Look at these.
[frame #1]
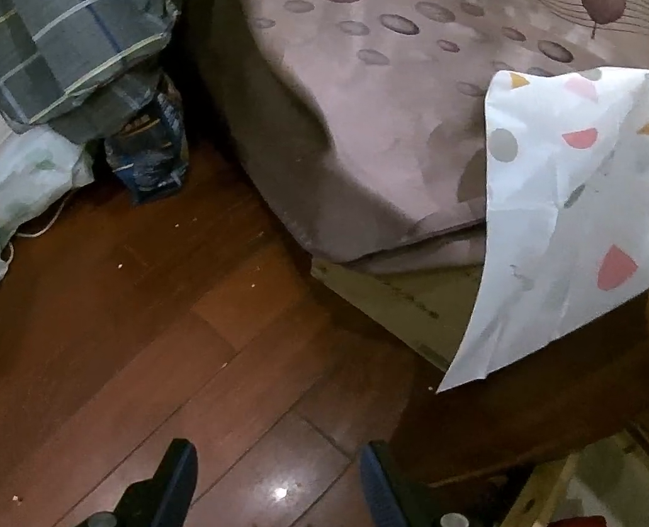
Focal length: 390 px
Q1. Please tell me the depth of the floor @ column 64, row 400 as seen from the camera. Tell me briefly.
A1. Estimated at 506 millimeters.

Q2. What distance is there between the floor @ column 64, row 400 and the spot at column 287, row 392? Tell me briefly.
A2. About 381 millimeters.

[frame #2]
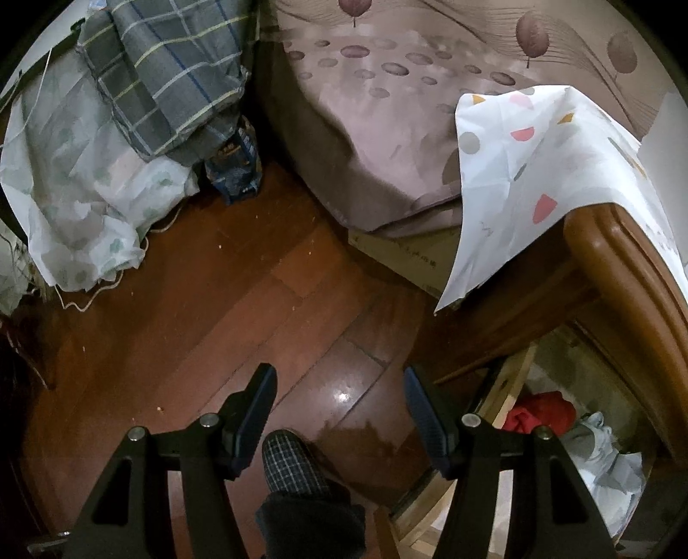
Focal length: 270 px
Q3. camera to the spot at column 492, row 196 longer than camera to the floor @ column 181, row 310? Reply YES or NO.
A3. NO

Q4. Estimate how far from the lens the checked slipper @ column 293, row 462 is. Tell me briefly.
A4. That's 392 millimeters.

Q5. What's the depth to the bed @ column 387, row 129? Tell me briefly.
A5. Its depth is about 396 millimeters.

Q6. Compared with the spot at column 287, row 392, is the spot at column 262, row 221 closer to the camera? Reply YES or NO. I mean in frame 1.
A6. NO

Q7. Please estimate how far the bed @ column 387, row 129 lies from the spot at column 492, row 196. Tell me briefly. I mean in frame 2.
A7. The distance is about 225 millimeters.

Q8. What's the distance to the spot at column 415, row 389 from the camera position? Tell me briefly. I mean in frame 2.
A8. Looks like 98 millimeters.

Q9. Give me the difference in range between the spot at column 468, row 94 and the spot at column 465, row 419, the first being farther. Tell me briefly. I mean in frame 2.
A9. 203 millimeters.

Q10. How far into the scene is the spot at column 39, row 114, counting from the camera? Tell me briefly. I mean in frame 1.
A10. It's 571 millimeters away.

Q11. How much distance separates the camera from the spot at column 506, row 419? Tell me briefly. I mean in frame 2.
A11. Estimated at 175 millimeters.

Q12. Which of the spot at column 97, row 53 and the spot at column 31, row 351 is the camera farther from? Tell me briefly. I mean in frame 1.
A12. The more distant is the spot at column 31, row 351.

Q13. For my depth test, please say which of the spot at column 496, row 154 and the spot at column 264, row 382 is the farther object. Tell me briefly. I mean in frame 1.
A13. The spot at column 264, row 382 is further.

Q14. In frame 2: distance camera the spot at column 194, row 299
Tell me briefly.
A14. The spot at column 194, row 299 sits about 618 millimeters away.

